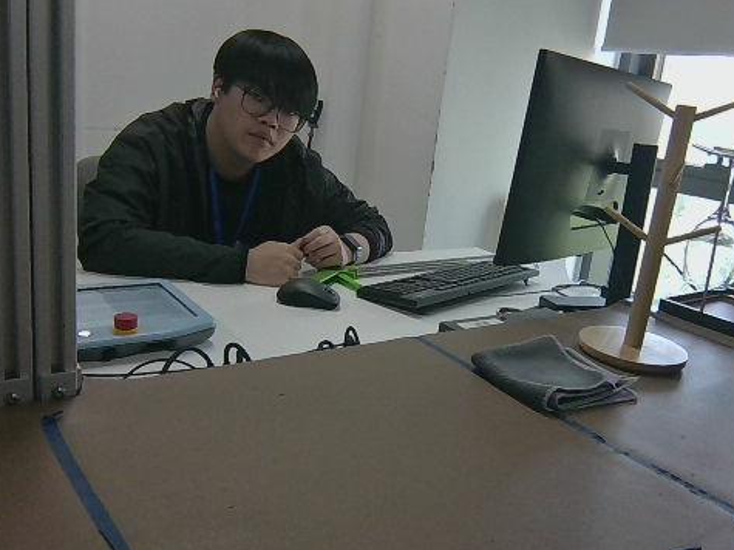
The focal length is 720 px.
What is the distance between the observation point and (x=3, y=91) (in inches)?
19.62

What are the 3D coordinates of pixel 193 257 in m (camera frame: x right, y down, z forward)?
(-0.302, -0.031, 1.281)

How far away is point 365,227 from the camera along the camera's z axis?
1578mm

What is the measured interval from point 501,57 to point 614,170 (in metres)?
1.316

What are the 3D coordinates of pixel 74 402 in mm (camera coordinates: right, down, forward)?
(-230, 101, 578)

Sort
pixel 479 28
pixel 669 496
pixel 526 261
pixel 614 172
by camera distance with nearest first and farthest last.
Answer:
1. pixel 669 496
2. pixel 526 261
3. pixel 614 172
4. pixel 479 28

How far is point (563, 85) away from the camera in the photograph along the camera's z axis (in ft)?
3.352

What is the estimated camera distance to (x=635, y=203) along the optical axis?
1.164 m

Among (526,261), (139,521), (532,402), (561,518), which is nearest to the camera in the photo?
(139,521)

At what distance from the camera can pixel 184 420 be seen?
0.572 m

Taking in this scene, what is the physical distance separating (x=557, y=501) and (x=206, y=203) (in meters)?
1.106

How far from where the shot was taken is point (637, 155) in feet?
3.803

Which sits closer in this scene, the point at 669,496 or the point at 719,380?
the point at 669,496

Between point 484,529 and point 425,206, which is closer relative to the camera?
point 484,529

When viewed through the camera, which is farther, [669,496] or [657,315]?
[657,315]

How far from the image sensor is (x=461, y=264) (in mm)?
1549

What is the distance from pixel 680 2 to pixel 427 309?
177.1cm

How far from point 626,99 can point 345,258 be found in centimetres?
59.1

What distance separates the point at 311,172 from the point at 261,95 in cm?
23.6

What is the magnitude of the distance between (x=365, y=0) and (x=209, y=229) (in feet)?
4.536

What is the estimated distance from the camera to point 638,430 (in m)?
0.635

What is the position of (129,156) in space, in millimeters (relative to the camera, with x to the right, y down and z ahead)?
(-442, -220, 1376)

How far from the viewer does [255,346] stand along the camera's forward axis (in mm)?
1013
